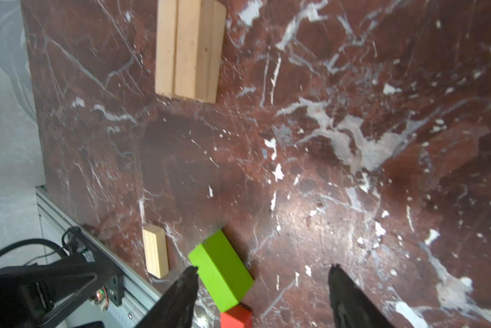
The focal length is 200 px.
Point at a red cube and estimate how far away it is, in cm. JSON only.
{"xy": [236, 318], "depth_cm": 20.5}
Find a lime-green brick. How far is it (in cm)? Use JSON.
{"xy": [226, 277], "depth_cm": 18.5}
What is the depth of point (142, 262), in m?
0.309
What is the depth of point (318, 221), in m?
0.159
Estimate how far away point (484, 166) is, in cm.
10.8
